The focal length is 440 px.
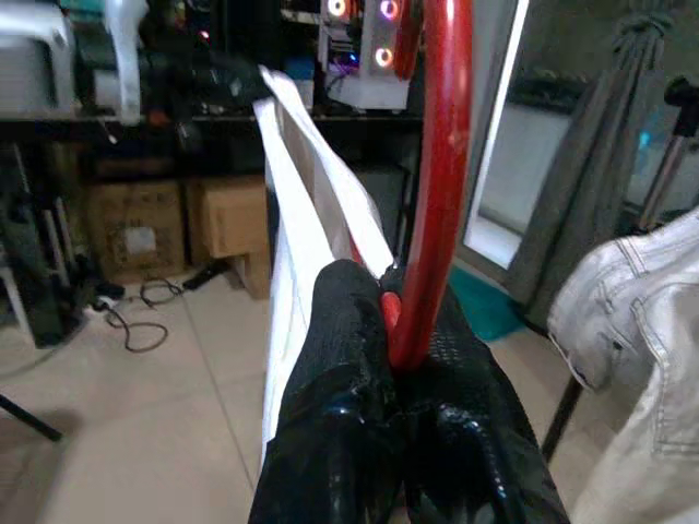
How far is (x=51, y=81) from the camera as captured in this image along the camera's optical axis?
0.269 metres

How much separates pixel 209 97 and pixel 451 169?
0.298m

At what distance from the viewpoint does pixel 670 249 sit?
397 millimetres

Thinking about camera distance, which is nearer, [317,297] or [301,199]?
[317,297]

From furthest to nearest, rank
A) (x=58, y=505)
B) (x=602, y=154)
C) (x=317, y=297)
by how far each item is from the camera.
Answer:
(x=602, y=154), (x=58, y=505), (x=317, y=297)

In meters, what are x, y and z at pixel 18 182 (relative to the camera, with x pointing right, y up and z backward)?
(-0.881, 0.196, -1.186)

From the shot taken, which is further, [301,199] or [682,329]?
[682,329]

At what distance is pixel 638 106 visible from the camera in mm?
1151

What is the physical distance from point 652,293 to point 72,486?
1114 millimetres

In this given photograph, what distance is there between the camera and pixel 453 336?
0.067m

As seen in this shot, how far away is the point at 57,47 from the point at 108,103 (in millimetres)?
38

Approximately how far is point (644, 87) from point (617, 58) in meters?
0.108

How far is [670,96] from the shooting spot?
0.566 meters

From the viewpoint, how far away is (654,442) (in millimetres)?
357

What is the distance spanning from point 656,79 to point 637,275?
3.416 feet

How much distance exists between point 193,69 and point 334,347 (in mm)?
292

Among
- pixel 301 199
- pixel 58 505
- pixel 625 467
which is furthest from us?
pixel 58 505

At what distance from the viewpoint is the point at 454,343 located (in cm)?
6.6

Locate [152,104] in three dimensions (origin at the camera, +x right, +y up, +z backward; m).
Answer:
(-0.131, 0.103, -0.298)

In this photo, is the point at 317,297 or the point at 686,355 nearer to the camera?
the point at 317,297

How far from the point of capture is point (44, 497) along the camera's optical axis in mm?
919

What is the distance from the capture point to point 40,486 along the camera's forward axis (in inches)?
36.99

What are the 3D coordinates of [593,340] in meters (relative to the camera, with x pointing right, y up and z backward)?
(0.244, -0.083, -0.433)
